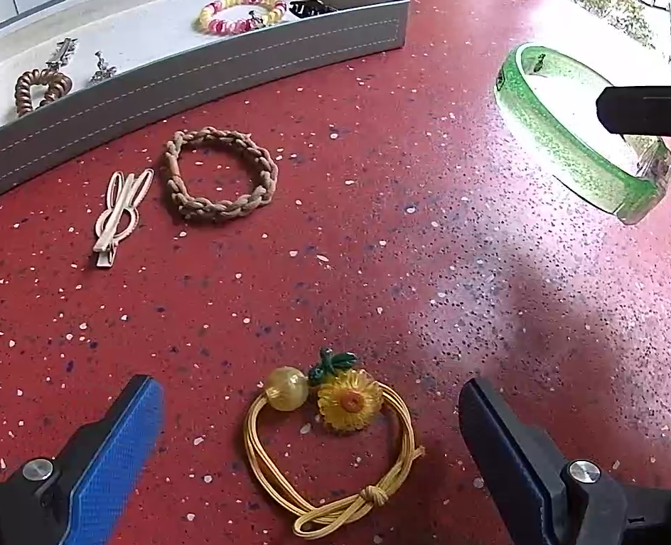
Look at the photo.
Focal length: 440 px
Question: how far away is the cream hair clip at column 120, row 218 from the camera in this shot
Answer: 16.4 cm

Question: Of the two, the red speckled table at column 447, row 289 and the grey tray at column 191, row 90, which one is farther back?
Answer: The grey tray

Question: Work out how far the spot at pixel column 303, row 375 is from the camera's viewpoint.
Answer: 13.0 cm

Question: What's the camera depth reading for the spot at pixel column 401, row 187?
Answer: 18.7 cm

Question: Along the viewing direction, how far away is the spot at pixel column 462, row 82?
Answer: 24.6 cm

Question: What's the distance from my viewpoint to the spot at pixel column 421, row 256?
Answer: 16.6 cm

